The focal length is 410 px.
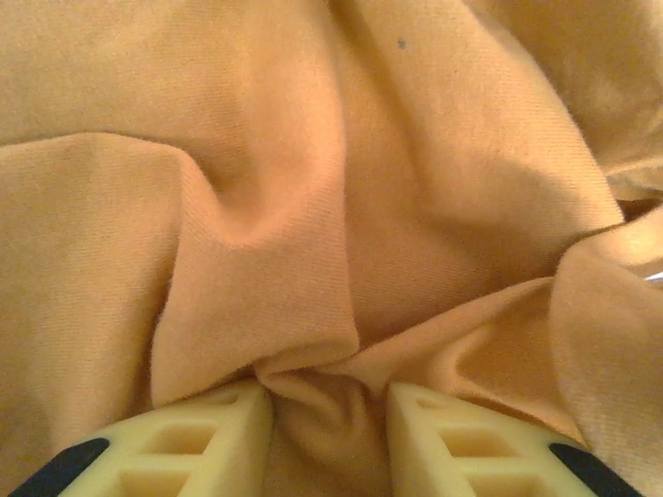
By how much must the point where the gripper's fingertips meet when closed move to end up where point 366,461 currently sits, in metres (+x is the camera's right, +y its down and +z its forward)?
(0.008, 0.011, -0.007)

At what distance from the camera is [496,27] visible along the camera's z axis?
0.241 ft

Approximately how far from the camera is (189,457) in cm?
6.0

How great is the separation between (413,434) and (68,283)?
73 mm

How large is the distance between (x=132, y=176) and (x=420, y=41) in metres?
0.059

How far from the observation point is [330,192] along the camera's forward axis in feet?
0.242

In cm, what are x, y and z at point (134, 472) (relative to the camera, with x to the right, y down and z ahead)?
(-2.8, 3.2, 5.9)

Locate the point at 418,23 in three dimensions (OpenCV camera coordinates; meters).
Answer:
(0.016, -0.039, 0.070)

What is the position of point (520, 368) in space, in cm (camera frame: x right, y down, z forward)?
(3.9, 2.3, 8.1)

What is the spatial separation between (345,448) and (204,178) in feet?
0.207

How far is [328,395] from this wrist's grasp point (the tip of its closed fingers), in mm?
8

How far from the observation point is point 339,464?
0.088 m

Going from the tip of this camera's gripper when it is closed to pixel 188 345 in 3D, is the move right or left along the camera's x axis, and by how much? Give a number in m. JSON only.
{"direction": "left", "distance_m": 0.027}

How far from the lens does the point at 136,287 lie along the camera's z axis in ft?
0.264

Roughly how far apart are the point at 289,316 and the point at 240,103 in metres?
0.041

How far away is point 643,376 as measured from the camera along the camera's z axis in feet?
0.225

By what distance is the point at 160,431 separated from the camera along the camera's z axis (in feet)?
0.226

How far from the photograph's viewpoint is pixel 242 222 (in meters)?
0.077

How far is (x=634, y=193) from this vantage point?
82 millimetres

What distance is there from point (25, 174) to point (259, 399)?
0.064 m

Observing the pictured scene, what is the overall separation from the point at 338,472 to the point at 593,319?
0.060 m
